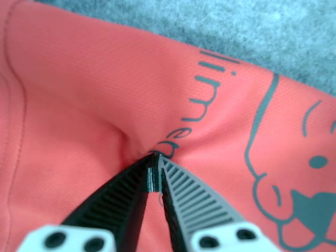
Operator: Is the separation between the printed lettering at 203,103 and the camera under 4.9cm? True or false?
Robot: False
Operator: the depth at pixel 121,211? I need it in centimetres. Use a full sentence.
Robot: Pixel 121,211 lies at roughly 8.8cm from the camera.
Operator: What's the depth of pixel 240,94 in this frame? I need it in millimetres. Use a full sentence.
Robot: From where the picture was taken, pixel 240,94 is about 118mm away.
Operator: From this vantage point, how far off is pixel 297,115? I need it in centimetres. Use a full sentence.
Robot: From where the picture was taken, pixel 297,115 is about 12.1cm away.
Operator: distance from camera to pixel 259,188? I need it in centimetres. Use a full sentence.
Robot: Pixel 259,188 appears at a camera distance of 13.5cm.
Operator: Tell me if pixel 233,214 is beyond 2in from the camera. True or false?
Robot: True
